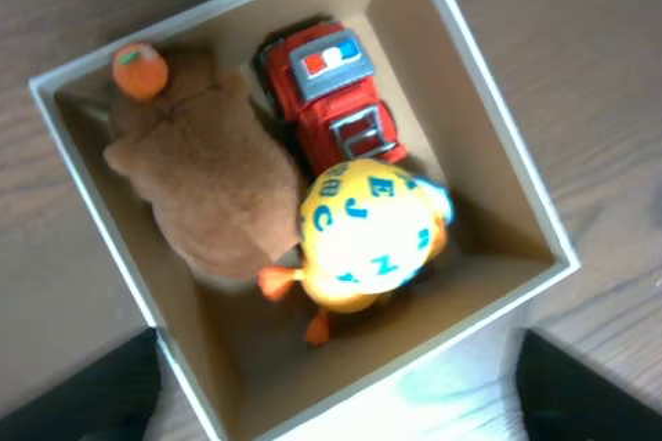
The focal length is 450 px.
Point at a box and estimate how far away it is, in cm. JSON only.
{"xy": [260, 383], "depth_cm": 26.7}
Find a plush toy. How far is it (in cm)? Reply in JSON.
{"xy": [376, 212], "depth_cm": 19.8}
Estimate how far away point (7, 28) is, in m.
0.273
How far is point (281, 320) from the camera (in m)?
0.291
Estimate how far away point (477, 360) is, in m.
0.314
